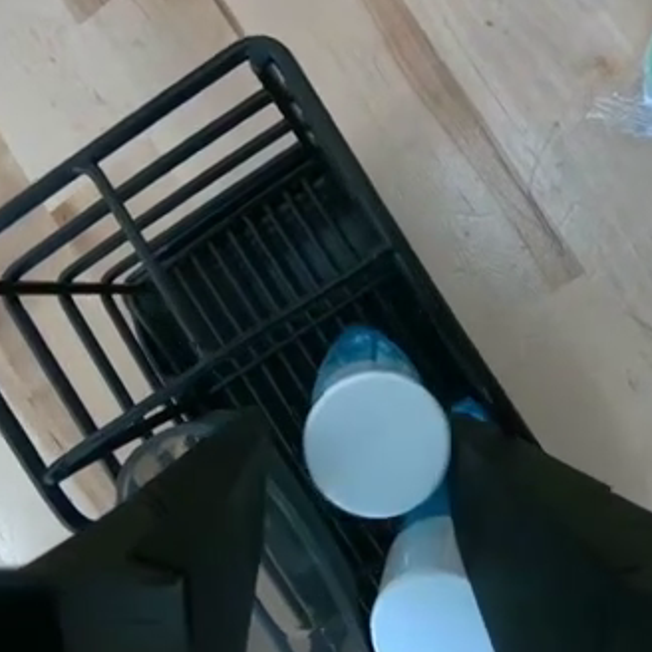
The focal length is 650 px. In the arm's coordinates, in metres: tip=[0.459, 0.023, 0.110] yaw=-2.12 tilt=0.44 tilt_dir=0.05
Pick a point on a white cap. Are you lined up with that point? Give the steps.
White cap: at (378, 434)
Where the gripper would land: (357, 436)
Offset right in the image: about 0.006 m
Offset up in the image: about 0.002 m
Image right, in the arm's axes = (cos(yaw), sin(yaw)) = (cos(-2.12), sin(-2.12)) = (-0.522, -0.853)
Image up, in the arm's axes = (-sin(yaw), cos(yaw)) = (0.853, -0.522)
Move = offset right * image right + offset up * image up = 0.006 * (-0.522, -0.853) + 0.002 * (0.853, -0.522) = (-0.001, -0.006) m
Goal = tip + move = (0.459, 0.023) + (-0.001, -0.006) = (0.458, 0.017) m
Length of the move = sqrt((-0.001)^2 + (-0.006)^2) = 0.006 m
Lined up (within 0.02 m)? 0.006 < 0.02, so yes
